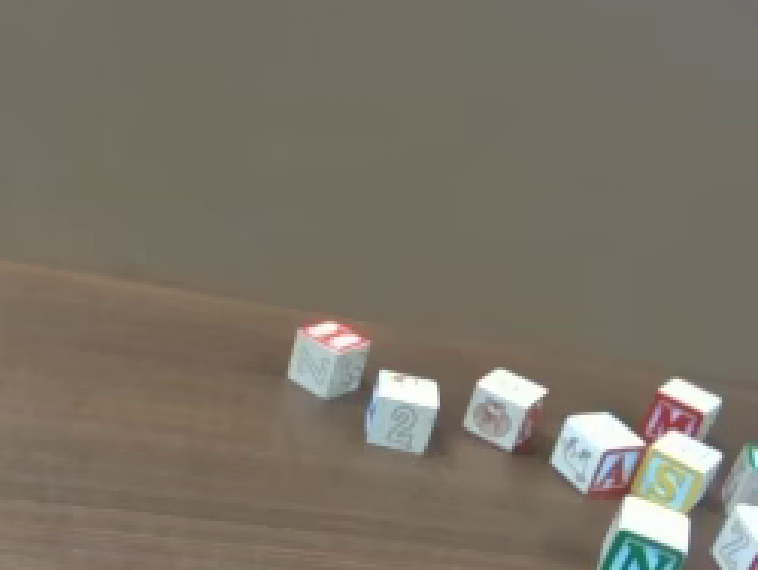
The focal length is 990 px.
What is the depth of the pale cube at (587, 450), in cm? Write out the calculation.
True size ≈ 3.9 cm
Edges: (560, 441), (635, 466)
Size in pixels = √((635 - 560)² + (466 - 441)²) = 79 px
Distance from the camera = focal length × true size / size in pixels = 990 × 3.9 / 79 = 48.9 cm
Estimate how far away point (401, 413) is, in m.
0.497
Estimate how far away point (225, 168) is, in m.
0.598
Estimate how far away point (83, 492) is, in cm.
42.4
